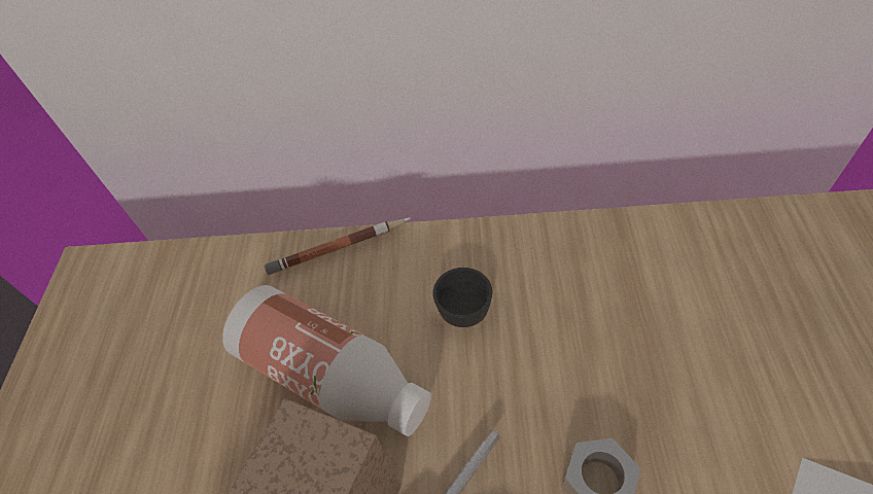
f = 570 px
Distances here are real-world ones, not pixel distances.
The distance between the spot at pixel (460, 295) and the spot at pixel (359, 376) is 4 inches.
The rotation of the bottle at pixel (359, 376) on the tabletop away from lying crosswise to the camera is 31 degrees.
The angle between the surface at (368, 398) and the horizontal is 44 degrees.
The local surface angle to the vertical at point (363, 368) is 63 degrees.
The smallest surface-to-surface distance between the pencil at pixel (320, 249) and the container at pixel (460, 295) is 3 inches.
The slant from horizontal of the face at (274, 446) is 0 degrees.
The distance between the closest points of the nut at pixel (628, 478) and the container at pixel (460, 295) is 4 inches.
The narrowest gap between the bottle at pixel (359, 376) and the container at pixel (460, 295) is 2 inches.
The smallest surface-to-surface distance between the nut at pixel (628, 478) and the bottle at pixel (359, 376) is 4 inches.
